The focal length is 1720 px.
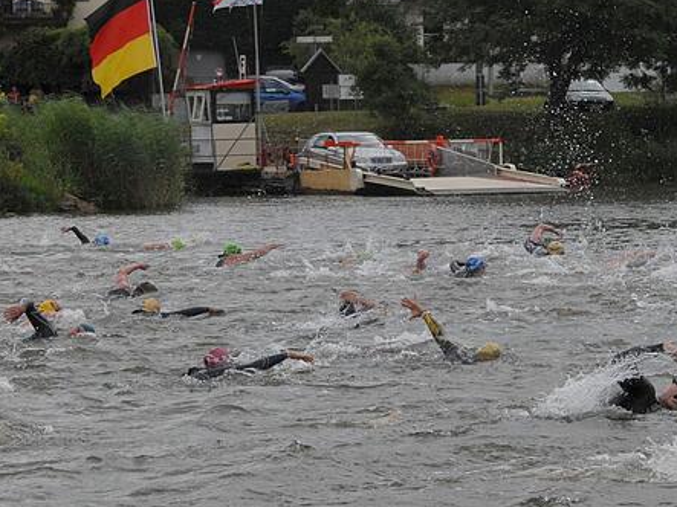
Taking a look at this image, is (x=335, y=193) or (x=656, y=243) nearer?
(x=656, y=243)

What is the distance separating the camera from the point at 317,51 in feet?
199

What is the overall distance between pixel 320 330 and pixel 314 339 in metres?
0.58

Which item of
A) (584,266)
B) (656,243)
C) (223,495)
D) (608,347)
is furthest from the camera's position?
(656,243)

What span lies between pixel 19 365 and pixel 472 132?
40.6 meters

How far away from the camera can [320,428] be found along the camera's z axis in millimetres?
12270

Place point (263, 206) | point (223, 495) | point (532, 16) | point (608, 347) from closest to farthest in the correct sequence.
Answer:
point (223, 495)
point (608, 347)
point (263, 206)
point (532, 16)

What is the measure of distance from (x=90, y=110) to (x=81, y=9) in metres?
29.7

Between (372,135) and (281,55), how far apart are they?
59.4 ft

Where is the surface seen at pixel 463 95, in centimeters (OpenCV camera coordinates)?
(454, -573, 6232)

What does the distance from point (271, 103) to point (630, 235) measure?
3125cm

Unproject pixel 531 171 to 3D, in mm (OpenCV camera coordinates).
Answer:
(5982, -2540, 53370)

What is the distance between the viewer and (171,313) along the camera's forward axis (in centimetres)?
1812

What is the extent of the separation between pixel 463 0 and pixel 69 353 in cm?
3824

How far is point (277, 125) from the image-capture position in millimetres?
54869

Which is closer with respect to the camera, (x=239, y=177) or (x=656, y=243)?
(x=656, y=243)

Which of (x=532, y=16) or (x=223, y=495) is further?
(x=532, y=16)

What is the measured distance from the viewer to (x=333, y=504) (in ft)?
33.4

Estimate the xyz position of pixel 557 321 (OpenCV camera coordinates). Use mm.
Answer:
(2233, 695, 17544)

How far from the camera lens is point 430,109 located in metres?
55.3

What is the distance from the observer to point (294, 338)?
16.9m

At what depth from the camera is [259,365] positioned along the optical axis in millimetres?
14428

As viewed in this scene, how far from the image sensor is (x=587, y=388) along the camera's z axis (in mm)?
12859
